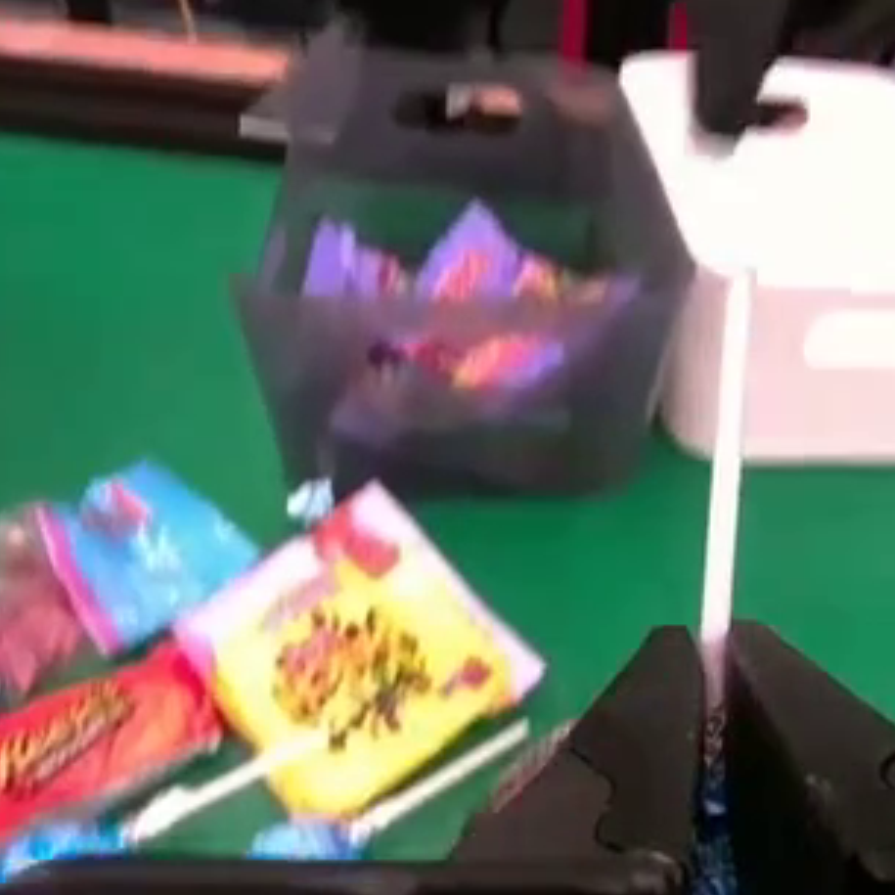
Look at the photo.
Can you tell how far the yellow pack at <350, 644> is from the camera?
About 25.7 centimeters.
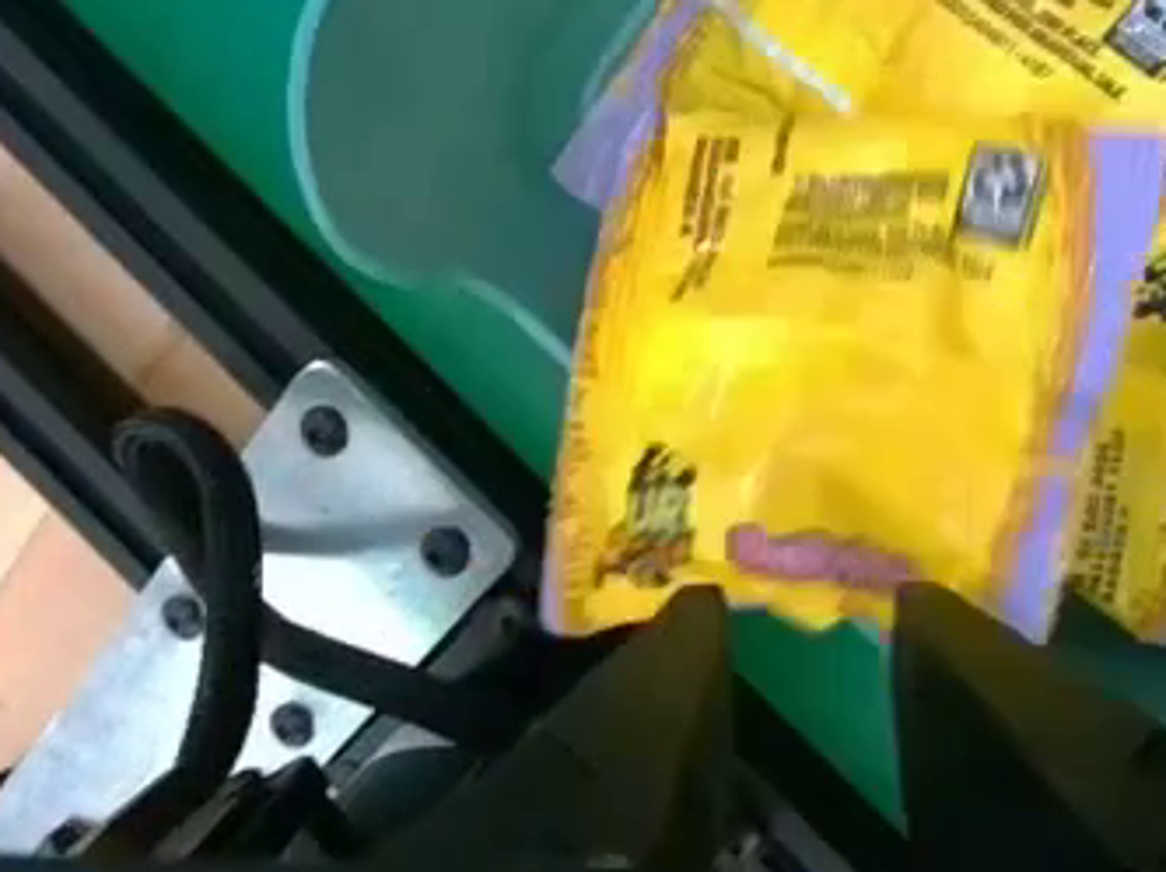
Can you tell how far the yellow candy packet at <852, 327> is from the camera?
About 14.8 centimeters.
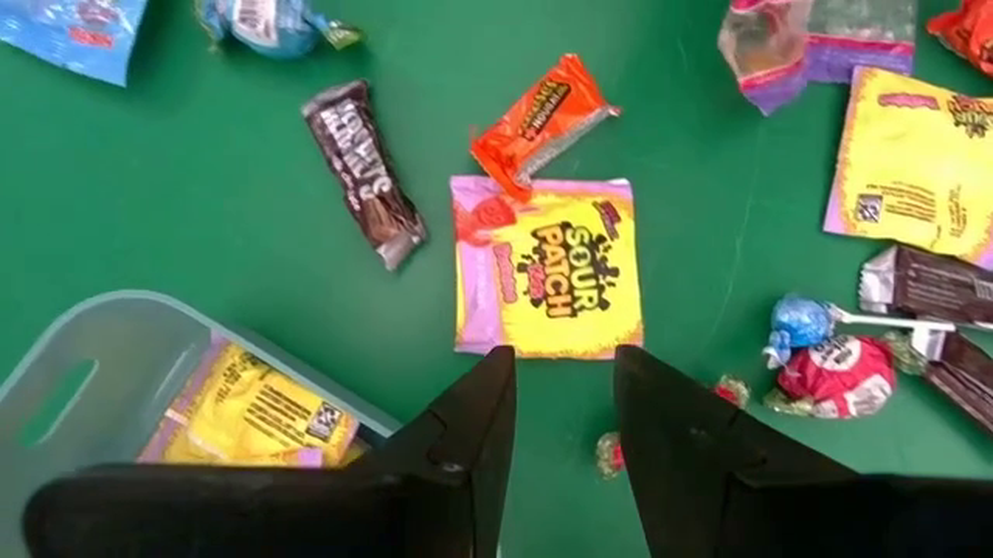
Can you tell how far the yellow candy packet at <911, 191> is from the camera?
About 22.1 centimeters.
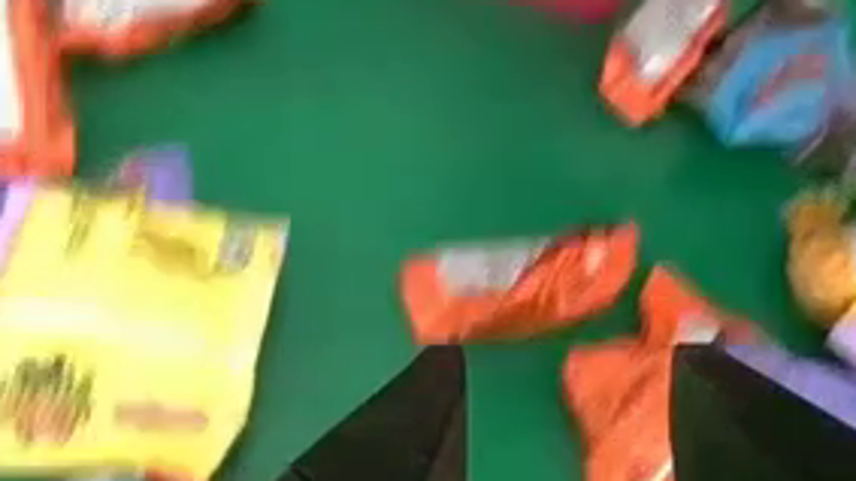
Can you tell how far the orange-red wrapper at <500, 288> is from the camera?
About 28.6 centimeters.
